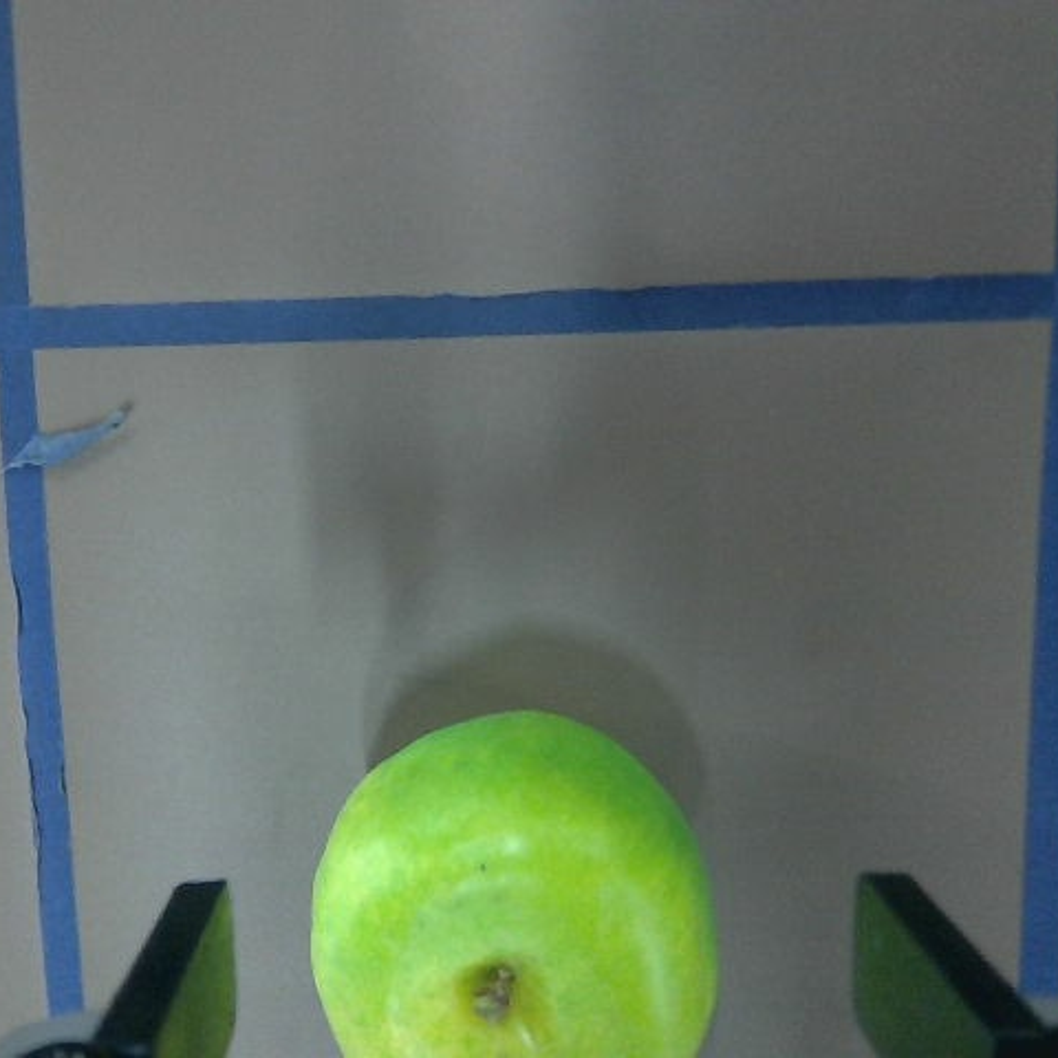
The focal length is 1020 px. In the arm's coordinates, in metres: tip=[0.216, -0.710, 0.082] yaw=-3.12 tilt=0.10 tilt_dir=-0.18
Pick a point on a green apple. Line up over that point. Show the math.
Green apple: at (512, 904)
Spot straight below the gripper: (541, 826)
Error right in the picture ≈ -0.005 m
Error up in the picture ≈ -0.013 m
Picture right, in the arm's axes = (cos(yaw), sin(yaw)) = (cos(-3.12), sin(-3.12)) = (-1.000, -0.022)
Picture up, in the arm's axes = (-sin(yaw), cos(yaw)) = (0.022, -1.000)
Move = error right × picture right + error up × picture up = -0.005 × (-1.000, -0.022) + (-0.013) × (0.022, -1.000) = (0.005, 0.013) m
New position = tip + move = (0.216, -0.710) + (0.005, 0.013) = (0.221, -0.697) m
Length of the move = √(0.005² + 0.013²) = 0.014 m
Lined up before moving (within 0.02 m)? 0.014 < 0.02, so yes
